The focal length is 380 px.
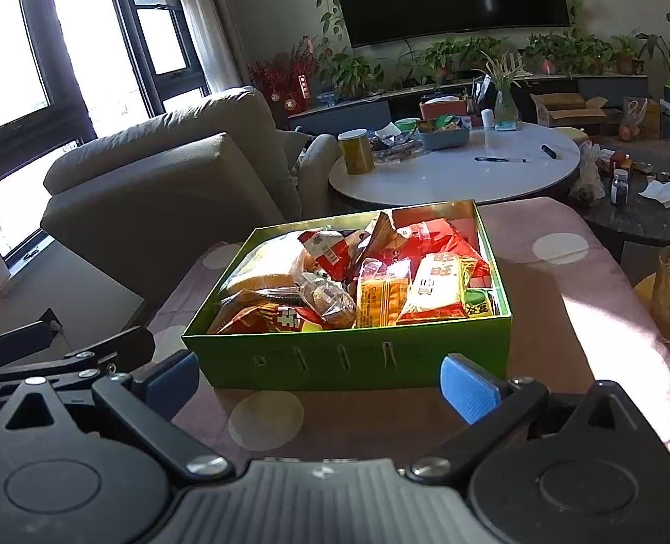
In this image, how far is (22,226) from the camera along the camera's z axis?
3.200 ft

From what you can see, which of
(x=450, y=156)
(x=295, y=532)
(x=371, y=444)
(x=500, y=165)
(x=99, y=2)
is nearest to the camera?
(x=295, y=532)

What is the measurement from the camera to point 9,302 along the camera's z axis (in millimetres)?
801

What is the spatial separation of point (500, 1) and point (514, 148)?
1.761 metres

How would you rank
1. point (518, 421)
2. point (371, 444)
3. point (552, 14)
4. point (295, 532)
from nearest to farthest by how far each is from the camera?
point (295, 532), point (518, 421), point (371, 444), point (552, 14)

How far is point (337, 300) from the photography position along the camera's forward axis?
30.4cm

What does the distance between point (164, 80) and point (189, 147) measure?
1.596m

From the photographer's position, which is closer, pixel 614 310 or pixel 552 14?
pixel 614 310

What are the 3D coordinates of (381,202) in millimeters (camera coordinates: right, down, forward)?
(105, -157, 855)

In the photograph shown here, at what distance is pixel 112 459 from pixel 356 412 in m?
0.256

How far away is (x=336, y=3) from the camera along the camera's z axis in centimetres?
202.8

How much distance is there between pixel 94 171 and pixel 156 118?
17.7 centimetres

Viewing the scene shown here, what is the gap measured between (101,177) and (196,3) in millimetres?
1869

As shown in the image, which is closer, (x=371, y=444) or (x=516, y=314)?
(x=371, y=444)

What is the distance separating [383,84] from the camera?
7.472 feet

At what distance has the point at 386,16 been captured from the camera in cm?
204.3

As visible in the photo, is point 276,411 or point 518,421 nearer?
point 518,421

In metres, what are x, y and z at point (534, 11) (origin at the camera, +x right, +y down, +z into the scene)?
(1.344, -1.706, 1.832)

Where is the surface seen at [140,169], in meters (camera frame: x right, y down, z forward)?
(-0.356, -0.187, 0.620)

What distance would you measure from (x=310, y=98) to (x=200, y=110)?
1.875 m

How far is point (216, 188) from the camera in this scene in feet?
2.056

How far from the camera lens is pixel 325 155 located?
109.4 centimetres

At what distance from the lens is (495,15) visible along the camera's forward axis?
1915 mm
